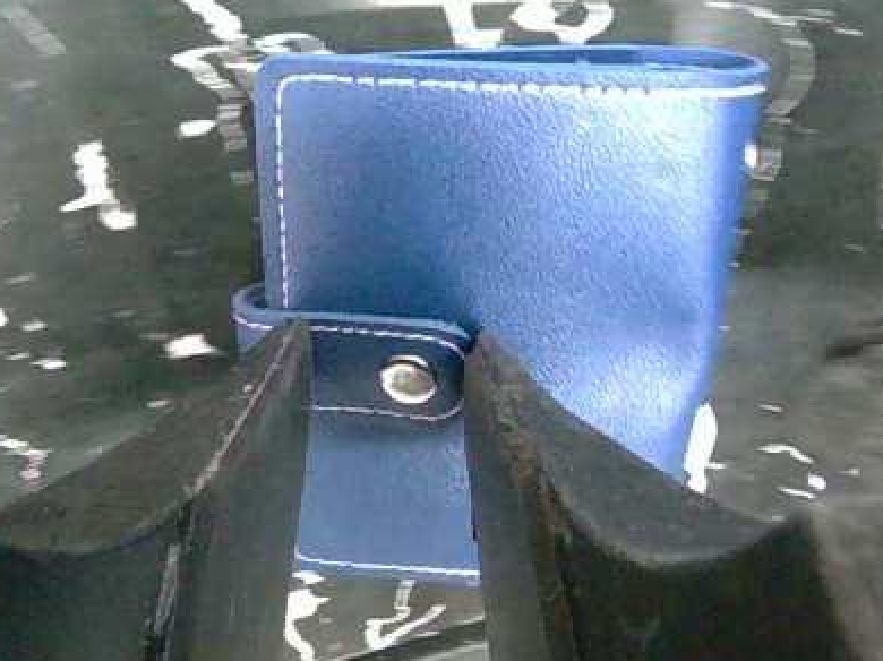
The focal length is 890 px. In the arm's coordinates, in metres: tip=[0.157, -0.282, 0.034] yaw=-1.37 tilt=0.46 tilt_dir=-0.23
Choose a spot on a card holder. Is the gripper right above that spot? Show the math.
Card holder: at (524, 225)
Spot straight below the gripper: (382, 354)
Offset right in the image ≈ 0.022 m
Offset up in the image ≈ 0.024 m
Image right, in the arm's axes = (cos(yaw), sin(yaw)) = (cos(-1.37), sin(-1.37)) = (0.199, -0.980)
Image up, in the arm's axes = (-sin(yaw), cos(yaw)) = (0.980, 0.199)
Move = offset right × image right + offset up × image up = 0.022 × (0.199, -0.980) + 0.024 × (0.980, 0.199) = (0.028, -0.017) m
Target = tip + move = (0.157, -0.282) + (0.028, -0.017) = (0.185, -0.299) m
Length of the move = √(0.028² + (-0.017)²) = 0.033 m
Lined up (within 0.02 m)? 0.033 ≥ 0.02, so no
